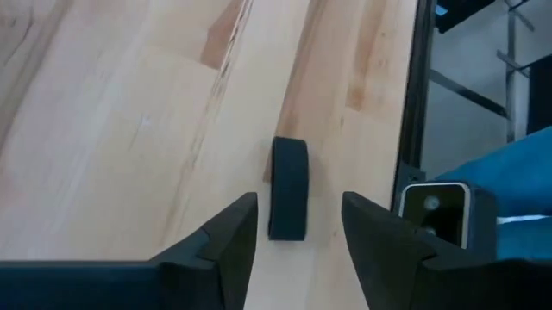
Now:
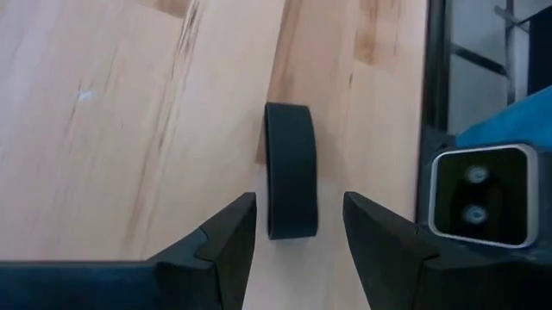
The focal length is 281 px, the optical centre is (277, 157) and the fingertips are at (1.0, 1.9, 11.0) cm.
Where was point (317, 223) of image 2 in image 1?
[305, 231]
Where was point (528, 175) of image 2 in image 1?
[464, 206]
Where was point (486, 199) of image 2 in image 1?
[436, 222]
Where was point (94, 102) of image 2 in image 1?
[151, 129]
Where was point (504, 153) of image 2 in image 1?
[451, 188]
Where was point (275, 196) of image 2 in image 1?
[275, 207]
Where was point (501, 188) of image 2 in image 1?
[451, 215]
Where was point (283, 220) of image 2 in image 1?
[280, 225]
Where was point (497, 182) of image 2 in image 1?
[447, 210]
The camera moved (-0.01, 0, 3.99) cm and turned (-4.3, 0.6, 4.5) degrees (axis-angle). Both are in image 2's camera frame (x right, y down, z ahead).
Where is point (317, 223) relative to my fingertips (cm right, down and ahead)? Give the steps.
Same point in image 1: (305, 231)
Lens distortion: small
Without the rotation = (305, 231) rotated by (4.3, -0.6, -4.5) degrees = (306, 207)
Shift in y = 207 - 223 = -16 px
Pixels from centre = 207 - 157 = 50 px
Depth = (focal length * move down - pixels from centre * move ahead) / shift = (281 * 0 - 50 * 3.99) / (-16) = (0 - 199.5) / (-16) = -199.5 / (-16) = 12.5 cm
Right of the camera = (x - centre x) * depth / focal length = (317 - 277) * 12.5 / 281 = 1.8 cm
Down from the camera = (y - centre y) * depth / focal length = (223 - 157) * 12.5 / 281 = 2.9 cm
Offset = (right, down, depth) - fingertips = (1.8, 2.9, 12.5) - (1.0, 1.9, 11.0) = (0.8, 1.0, 1.5) cm
If I closed now, would that point be between the fingertips? maybe
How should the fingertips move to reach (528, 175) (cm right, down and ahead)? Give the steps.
Same point in image 1: (464, 206)
Lens distortion: small
Without the rotation = (464, 206) rotated by (4.3, -0.6, -4.5) degrees = (461, 170)
Shift in x = 461 - 528 = -67 px
Pixels from centre = 461 - 277 = 184 px
Depth = (focal length * move right - pixels from centre * move ahead) / shift = (281 * (-0.01) - 184 * 3.99) / (-67) = (-2.81 - 734.16) / (-67) = -736.97 / (-67) = 11.0 cm
Right of the camera ≈ 10.0 cm
Down from the camera ≈ 0.7 cm
Offset = (right, down, depth) - fingertips = (10.0, 0.7, 11.0) - (1.0, 1.9, 11.0) = (9.0, -1.2, 0.0) cm
If I closed now, would that point be between the fingertips? no
